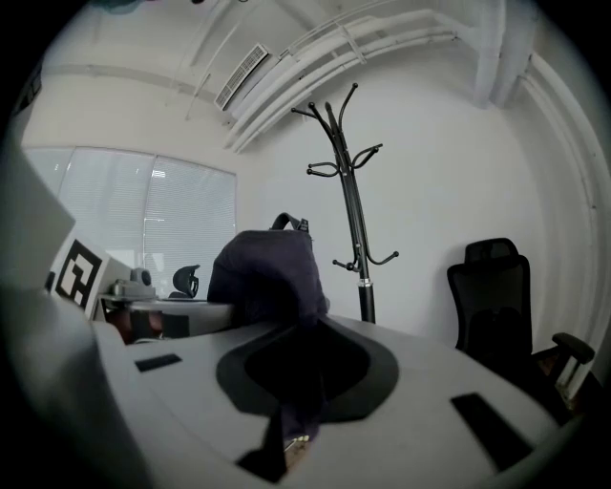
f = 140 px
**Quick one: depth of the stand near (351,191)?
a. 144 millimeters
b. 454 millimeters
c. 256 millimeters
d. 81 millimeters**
b.

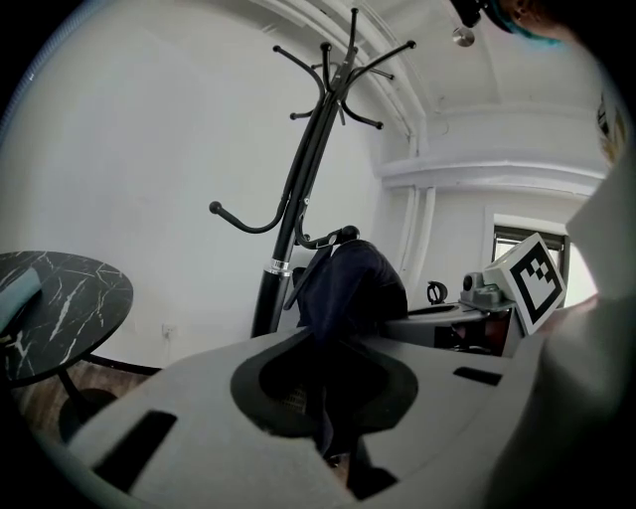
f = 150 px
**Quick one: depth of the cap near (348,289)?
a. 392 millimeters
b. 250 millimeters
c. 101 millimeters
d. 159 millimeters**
c.

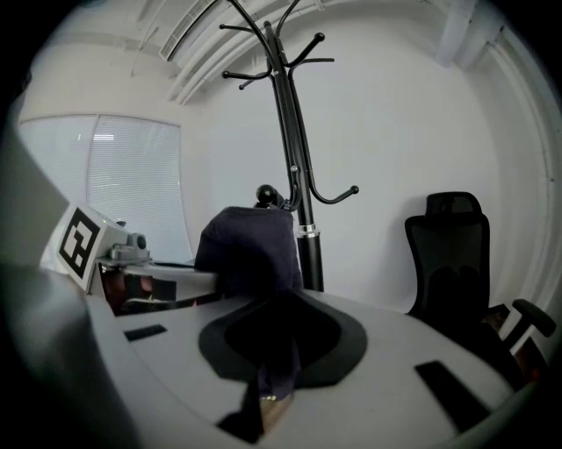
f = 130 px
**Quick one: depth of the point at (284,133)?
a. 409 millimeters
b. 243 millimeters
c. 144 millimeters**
b.

